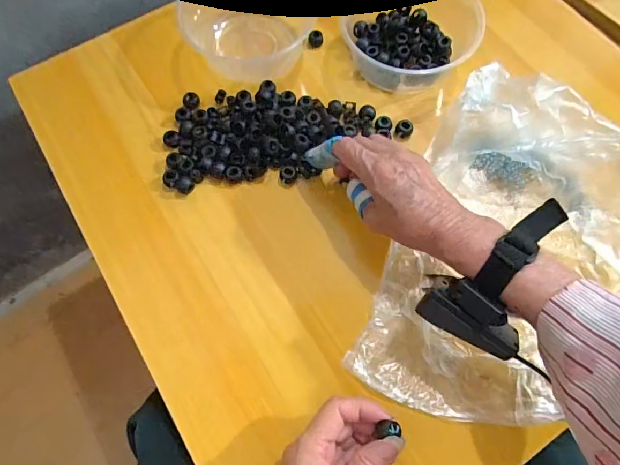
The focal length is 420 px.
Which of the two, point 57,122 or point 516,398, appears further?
point 57,122

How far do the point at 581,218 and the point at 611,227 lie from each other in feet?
0.081

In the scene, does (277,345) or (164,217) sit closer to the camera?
(277,345)

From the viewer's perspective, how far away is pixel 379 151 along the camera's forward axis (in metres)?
0.337

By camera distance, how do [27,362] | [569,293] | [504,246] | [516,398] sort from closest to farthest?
[569,293]
[504,246]
[516,398]
[27,362]

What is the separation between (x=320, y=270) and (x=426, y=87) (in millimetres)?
239

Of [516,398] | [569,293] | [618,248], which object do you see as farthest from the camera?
[618,248]

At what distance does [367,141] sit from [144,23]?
0.332m

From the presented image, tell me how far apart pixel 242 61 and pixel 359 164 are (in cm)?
22.7

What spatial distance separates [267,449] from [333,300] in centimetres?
13.2

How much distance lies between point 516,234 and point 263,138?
0.809 ft

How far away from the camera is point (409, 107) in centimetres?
44.7

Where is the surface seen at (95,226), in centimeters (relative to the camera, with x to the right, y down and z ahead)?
(-20.5, -0.6, 40.2)

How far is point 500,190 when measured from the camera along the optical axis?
16.08 inches

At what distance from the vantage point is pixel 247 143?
418 millimetres

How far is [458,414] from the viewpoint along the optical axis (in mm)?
332

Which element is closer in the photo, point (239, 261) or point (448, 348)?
point (448, 348)

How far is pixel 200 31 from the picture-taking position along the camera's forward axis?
47.4cm

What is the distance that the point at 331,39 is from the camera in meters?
0.475

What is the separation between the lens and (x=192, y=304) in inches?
14.83

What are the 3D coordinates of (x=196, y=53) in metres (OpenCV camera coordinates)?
(-0.127, -0.201, 0.469)

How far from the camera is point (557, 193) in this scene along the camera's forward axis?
0.400 metres

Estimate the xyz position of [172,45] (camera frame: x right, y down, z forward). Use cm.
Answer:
(-15.7, -21.3, 47.8)
